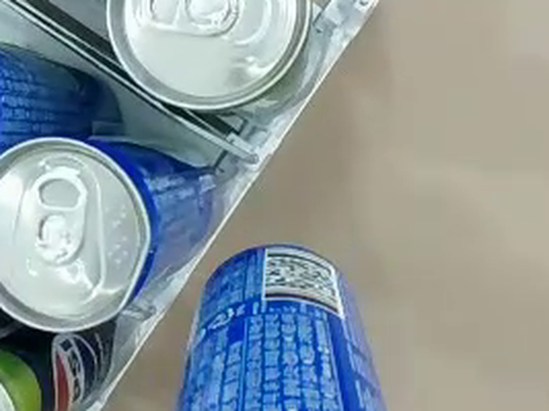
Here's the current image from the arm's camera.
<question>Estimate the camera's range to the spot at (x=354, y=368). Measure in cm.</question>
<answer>about 14.9 cm</answer>
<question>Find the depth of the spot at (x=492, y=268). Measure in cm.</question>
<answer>about 32.7 cm</answer>
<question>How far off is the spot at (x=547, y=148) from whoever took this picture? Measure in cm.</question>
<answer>about 32.0 cm</answer>
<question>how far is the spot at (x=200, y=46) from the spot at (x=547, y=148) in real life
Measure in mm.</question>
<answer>about 198 mm</answer>
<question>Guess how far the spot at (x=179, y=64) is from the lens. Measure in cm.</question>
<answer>about 18.5 cm</answer>
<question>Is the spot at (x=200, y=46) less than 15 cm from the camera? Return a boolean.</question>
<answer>false</answer>
